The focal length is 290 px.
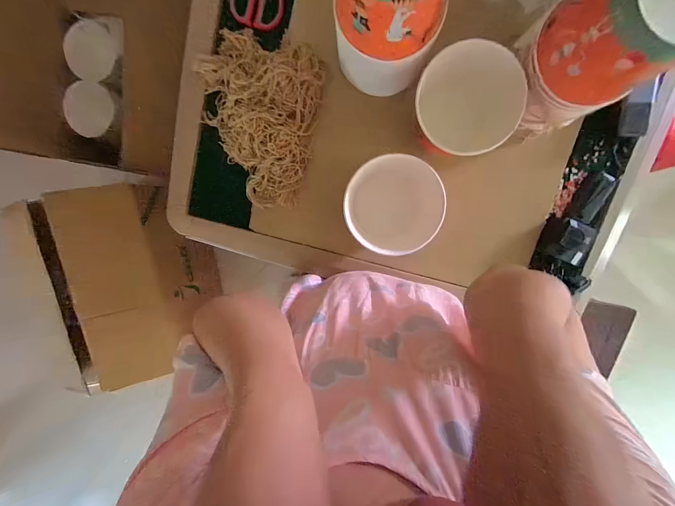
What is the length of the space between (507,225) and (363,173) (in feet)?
1.261

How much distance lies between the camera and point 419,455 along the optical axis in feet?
0.737

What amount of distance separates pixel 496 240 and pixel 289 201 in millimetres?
483

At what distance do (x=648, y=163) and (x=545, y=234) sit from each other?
0.820ft

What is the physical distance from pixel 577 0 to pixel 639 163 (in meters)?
0.409

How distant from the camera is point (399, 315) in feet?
1.220

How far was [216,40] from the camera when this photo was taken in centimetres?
56.7

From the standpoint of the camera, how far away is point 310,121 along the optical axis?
0.570 meters

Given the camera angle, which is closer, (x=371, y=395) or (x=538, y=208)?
(x=371, y=395)

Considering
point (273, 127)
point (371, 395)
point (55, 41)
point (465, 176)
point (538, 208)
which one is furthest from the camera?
point (55, 41)

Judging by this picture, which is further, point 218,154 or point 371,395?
point 218,154

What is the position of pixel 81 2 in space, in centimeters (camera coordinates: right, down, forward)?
(-75.0, -73.4, 84.8)

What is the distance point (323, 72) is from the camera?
1.807ft

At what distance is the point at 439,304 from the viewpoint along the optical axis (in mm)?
444

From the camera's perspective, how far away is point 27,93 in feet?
2.629

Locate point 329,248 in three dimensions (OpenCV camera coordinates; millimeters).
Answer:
(-18, -11, 655)

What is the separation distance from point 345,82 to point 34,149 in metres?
0.935

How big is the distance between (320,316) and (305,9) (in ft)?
1.881

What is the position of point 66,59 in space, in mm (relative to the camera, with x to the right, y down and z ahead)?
(-820, -585, 875)

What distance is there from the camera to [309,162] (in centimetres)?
61.2

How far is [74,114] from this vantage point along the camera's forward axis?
88.0 cm

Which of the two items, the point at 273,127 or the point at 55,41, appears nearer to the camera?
the point at 273,127

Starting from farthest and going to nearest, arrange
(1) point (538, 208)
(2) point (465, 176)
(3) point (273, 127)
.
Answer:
(2) point (465, 176), (1) point (538, 208), (3) point (273, 127)
